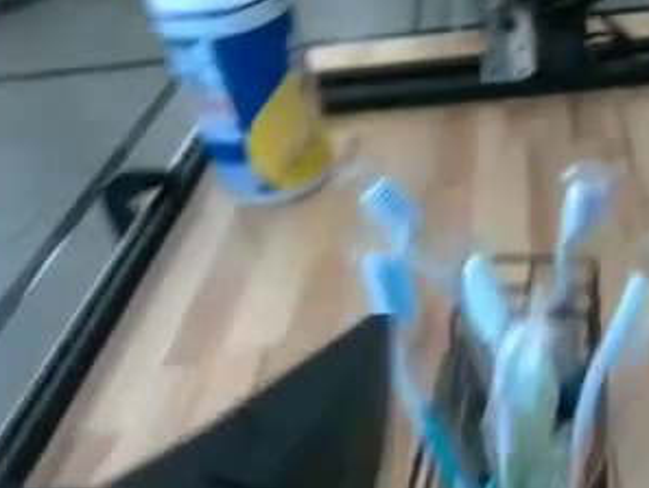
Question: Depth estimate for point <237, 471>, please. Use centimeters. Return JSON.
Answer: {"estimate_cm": 6}

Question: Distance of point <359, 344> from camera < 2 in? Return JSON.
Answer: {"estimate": false}

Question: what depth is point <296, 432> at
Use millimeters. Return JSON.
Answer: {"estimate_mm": 71}

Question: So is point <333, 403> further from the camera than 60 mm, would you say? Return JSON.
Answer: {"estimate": true}

